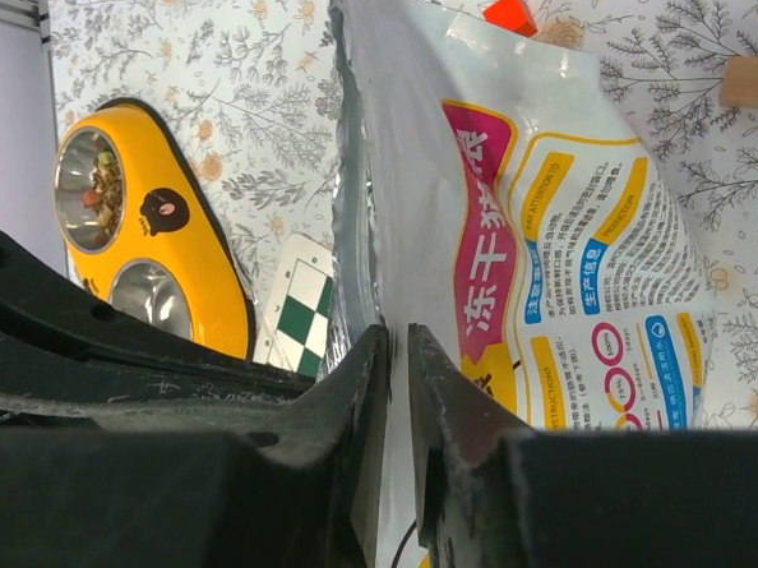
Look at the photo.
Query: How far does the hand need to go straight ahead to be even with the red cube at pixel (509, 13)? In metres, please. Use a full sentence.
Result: The forward distance from the fingertips along the approach axis to the red cube at pixel (509, 13) is 0.290 metres.
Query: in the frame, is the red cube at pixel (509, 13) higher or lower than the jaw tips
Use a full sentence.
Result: The red cube at pixel (509, 13) is higher in the frame.
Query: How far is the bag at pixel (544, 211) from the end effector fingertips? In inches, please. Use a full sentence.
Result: Right now, the bag at pixel (544, 211) is 3.4 inches from the gripper tips.
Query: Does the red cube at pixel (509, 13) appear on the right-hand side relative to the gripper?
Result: yes
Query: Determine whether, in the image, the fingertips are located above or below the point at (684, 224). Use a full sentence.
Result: In the image, the fingertips are below the point at (684, 224).
